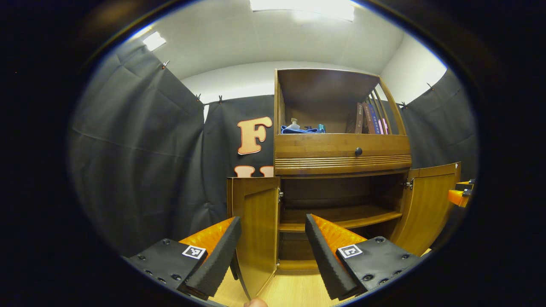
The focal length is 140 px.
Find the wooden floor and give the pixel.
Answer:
[290,290]

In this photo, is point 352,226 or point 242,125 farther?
point 242,125

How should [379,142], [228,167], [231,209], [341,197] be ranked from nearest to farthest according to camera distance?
1. [231,209]
2. [379,142]
3. [341,197]
4. [228,167]

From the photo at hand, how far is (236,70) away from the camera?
1.69 metres

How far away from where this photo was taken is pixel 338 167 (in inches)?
15.26

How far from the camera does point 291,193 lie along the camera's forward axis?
29.30 inches

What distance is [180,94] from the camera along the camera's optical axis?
28.26 inches

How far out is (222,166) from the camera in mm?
977

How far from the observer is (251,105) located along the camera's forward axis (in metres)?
1.04

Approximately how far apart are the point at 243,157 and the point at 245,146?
3.58 inches

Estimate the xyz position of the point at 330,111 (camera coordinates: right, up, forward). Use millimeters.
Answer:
(383, 325, 799)

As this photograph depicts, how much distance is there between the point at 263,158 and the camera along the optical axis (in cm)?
90.4

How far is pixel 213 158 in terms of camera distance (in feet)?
3.17

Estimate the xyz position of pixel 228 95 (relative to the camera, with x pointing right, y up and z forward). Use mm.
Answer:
(-412, 640, 1128)

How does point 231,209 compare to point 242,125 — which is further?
point 242,125

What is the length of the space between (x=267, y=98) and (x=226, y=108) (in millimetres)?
364

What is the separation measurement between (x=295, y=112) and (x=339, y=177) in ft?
1.94

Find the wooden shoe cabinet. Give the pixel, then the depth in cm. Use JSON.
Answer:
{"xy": [341, 158], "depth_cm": 39.1}

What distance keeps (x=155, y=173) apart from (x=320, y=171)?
31.20 inches
